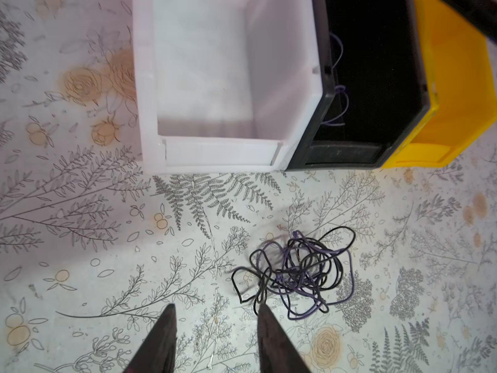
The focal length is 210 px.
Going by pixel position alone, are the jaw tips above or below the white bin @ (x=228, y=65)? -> Below
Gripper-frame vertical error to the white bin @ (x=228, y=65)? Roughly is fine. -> Up by 10 cm
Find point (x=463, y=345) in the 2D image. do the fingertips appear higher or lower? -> Higher
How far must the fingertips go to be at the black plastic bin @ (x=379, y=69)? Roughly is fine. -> 25 cm
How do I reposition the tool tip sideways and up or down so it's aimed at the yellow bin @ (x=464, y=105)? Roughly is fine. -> Right by 27 cm, up by 6 cm
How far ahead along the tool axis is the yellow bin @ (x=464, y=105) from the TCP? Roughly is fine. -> 19 cm
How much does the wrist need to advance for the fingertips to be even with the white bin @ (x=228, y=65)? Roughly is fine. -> 18 cm
